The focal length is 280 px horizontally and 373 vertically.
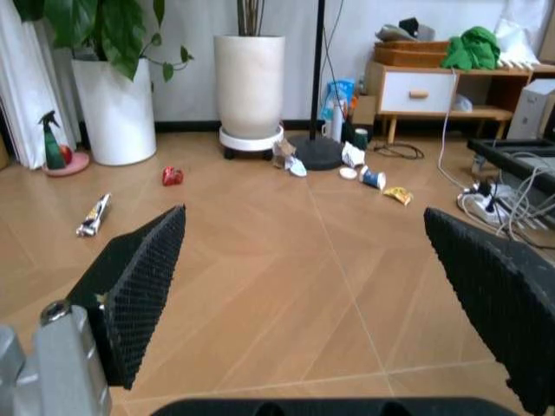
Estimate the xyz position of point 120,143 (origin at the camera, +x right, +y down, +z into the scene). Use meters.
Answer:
(-0.836, -0.271, 1.512)

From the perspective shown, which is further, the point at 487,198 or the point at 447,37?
the point at 447,37

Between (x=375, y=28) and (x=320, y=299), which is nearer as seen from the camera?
(x=320, y=299)

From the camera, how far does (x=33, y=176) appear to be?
4.731ft

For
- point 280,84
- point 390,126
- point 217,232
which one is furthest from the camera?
point 390,126

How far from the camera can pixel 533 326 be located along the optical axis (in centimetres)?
7.6

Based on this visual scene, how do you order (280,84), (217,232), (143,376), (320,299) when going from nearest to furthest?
(143,376) → (320,299) → (217,232) → (280,84)

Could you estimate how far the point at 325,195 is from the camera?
1352 mm

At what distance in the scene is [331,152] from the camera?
1.65 metres

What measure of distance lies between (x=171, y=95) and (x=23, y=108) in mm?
809

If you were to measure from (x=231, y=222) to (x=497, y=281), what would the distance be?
1098 mm

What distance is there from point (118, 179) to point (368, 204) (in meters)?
1.26

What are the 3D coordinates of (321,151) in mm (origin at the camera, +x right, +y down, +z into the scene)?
(279, -258, 1641)

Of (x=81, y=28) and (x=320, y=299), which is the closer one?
(x=320, y=299)

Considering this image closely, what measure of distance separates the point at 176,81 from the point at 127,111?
0.54 meters

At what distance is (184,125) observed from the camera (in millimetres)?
2020

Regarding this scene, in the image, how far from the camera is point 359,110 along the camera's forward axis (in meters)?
1.83

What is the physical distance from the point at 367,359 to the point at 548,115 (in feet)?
5.97

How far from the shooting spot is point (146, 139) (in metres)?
1.61

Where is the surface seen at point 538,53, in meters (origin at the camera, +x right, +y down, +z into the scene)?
(2.006, -0.889, 2.086)

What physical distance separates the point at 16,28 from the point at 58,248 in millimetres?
939

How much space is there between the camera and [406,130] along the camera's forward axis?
2.17 meters

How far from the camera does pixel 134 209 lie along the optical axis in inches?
48.11
